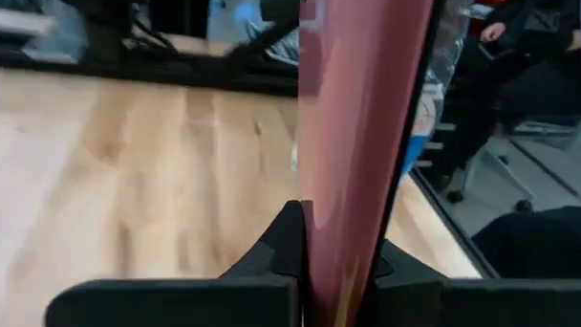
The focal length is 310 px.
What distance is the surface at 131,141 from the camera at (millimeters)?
317 mm
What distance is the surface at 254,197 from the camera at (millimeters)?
298 mm
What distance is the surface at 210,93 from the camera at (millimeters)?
428 mm
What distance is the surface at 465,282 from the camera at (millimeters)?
37 mm
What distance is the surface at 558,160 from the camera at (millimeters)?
2105 mm
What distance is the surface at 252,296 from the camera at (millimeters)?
35 mm
